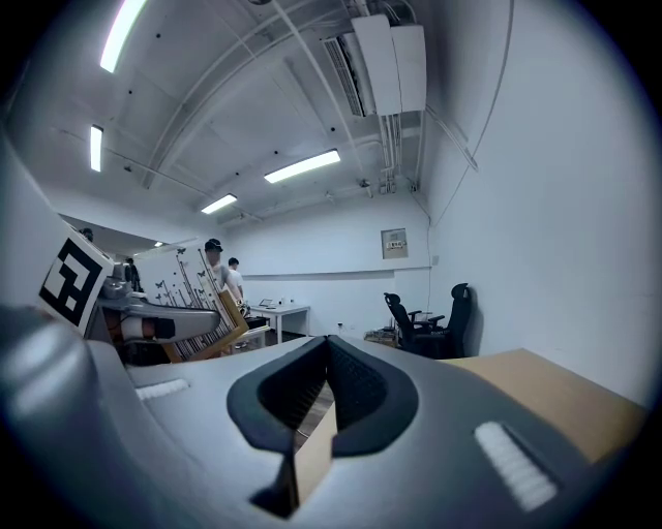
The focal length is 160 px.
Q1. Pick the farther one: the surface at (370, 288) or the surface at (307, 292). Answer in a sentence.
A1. In terms of distance to the camera, between the surface at (370, 288) and the surface at (307, 292) the larger belongs to the surface at (307, 292).

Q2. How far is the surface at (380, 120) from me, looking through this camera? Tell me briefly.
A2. The surface at (380, 120) sits 146 cm from the camera.

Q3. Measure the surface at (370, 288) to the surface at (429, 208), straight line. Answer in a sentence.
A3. The actual distance between the surface at (370, 288) and the surface at (429, 208) is close to 178 cm.

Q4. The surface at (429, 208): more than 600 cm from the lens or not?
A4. nope

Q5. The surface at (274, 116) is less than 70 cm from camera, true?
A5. nope

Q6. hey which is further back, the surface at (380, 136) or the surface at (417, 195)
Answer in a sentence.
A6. From the camera's viewpoint, the farther of the surface at (380, 136) and the surface at (417, 195) is the surface at (417, 195).

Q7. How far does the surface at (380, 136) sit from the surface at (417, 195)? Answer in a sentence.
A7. The 3D distance between the surface at (417, 195) and the surface at (380, 136) comes to 139 cm.

